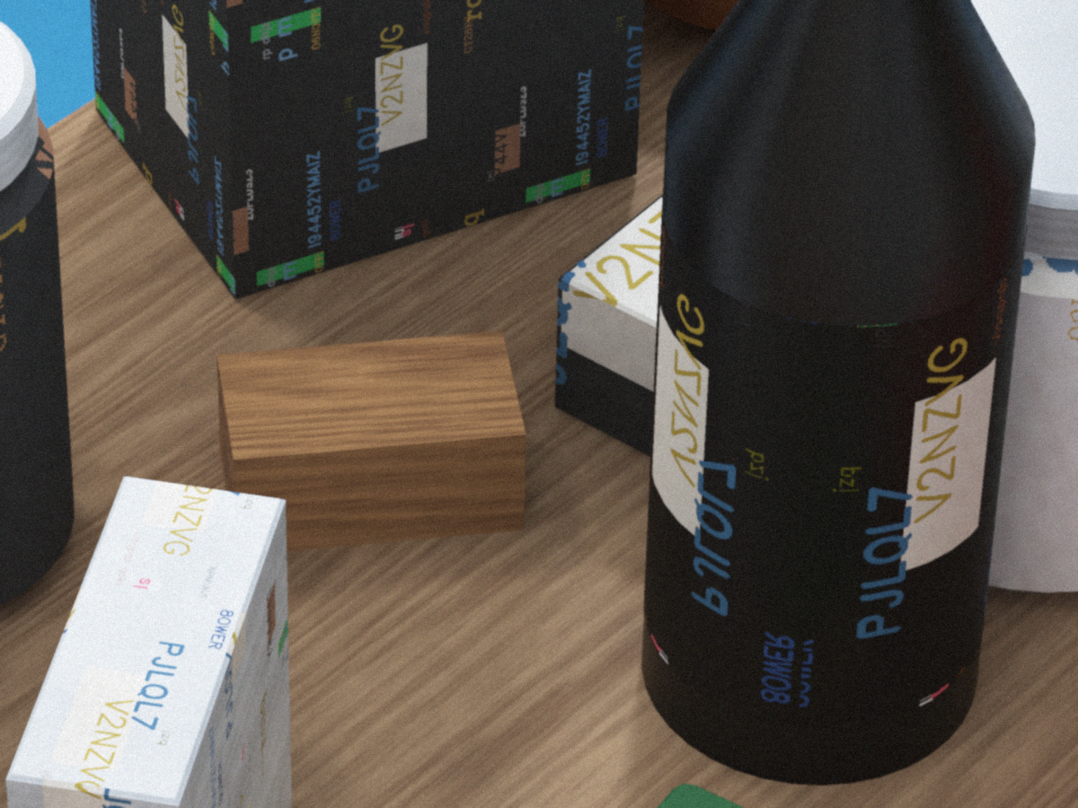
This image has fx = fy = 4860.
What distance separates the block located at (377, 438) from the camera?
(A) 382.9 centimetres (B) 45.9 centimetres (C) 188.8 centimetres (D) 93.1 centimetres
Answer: (D) 93.1 centimetres
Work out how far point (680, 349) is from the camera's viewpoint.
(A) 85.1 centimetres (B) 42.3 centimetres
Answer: (A) 85.1 centimetres
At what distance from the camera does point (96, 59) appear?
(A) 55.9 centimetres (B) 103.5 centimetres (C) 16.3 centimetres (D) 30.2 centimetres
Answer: (B) 103.5 centimetres
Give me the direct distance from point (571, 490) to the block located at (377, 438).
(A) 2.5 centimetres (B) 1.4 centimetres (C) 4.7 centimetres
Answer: (C) 4.7 centimetres
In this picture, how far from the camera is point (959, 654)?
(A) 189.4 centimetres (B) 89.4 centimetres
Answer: (B) 89.4 centimetres
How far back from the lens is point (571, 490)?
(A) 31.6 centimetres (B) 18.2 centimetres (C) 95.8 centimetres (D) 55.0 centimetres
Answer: (C) 95.8 centimetres
